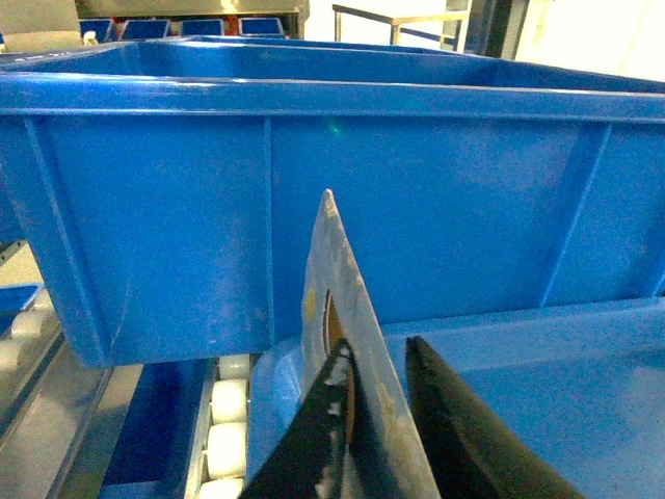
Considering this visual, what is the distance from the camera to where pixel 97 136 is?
189 mm

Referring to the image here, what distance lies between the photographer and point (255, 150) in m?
0.205

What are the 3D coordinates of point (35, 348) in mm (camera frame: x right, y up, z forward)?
(-242, -72, 331)

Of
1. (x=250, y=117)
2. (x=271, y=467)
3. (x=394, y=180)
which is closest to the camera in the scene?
(x=271, y=467)

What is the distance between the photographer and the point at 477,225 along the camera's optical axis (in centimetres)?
25.8

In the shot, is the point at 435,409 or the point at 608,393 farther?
the point at 608,393

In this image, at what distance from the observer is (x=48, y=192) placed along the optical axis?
19.6cm

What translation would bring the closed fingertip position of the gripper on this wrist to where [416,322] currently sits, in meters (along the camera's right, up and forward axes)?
(0.043, -0.021, 0.185)

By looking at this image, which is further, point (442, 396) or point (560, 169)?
point (560, 169)

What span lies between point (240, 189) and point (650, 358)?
1.004 ft

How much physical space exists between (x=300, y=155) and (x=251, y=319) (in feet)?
0.356

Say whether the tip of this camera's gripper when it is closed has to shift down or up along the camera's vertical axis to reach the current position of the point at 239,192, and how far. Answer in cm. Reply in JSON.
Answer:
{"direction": "up", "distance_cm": 5.6}

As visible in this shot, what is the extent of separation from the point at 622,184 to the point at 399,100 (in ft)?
0.549

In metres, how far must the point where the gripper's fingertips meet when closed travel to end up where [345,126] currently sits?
0.139

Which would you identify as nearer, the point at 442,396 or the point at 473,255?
the point at 442,396

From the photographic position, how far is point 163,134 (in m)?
0.194

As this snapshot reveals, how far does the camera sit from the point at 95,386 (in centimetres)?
25.3

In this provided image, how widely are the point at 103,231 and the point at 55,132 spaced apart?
5.1 cm

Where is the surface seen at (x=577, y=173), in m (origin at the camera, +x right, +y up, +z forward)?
(0.144, 0.052, 0.253)

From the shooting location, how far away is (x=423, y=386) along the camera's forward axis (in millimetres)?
78

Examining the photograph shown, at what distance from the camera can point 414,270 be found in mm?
267

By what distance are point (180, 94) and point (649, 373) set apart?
1.108ft

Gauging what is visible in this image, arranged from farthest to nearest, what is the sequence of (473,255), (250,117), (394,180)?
(473,255)
(394,180)
(250,117)

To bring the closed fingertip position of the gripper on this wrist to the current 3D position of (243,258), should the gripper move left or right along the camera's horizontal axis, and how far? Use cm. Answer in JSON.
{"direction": "left", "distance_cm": 6.3}

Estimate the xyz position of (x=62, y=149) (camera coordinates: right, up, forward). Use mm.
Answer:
(-126, 50, 190)

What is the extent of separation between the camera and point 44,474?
0.687ft
